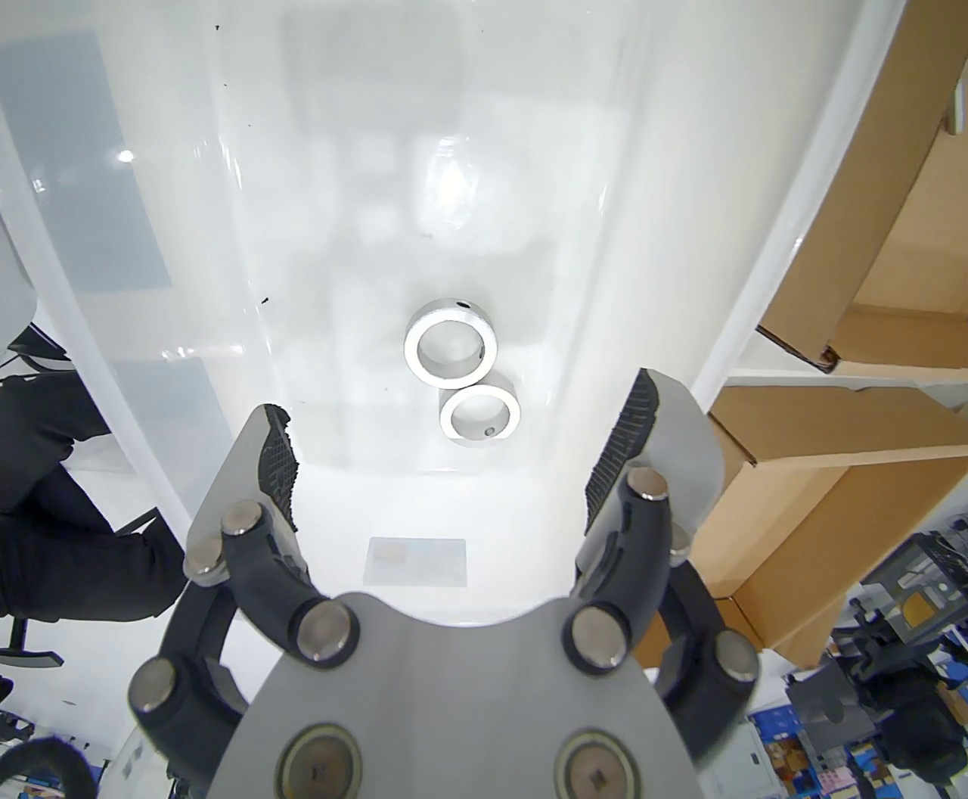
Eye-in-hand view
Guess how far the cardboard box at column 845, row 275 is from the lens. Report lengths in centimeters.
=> About 13.2 cm from the camera.
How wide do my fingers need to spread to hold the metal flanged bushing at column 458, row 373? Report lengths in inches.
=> About 2.0 in.
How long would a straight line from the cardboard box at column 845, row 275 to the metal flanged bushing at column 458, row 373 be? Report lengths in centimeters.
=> Around 18.0 cm, point to point.
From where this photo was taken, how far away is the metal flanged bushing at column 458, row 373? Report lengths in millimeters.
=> About 210 mm.
